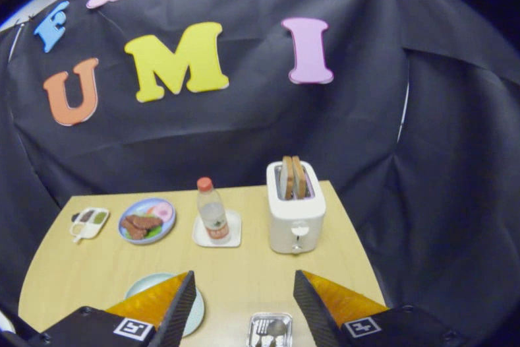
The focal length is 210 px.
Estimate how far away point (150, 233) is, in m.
0.578
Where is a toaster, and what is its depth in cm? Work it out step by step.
Pixel: (296, 212)
Opposite edges: (269, 208), (325, 205)
Size in pixels = sqrt((325 - 269)**2 + (208 - 205)**2) = 56 px
Physical size ~ 11.5 cm
Depth = focal length * physical size / size in pixels = 210 * 11.5 / 56 = 43.1 cm
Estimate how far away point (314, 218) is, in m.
0.401
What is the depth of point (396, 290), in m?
0.643
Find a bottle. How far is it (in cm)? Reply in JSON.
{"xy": [211, 208], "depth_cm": 45.1}
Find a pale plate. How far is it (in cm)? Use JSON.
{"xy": [147, 282], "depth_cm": 42.4}
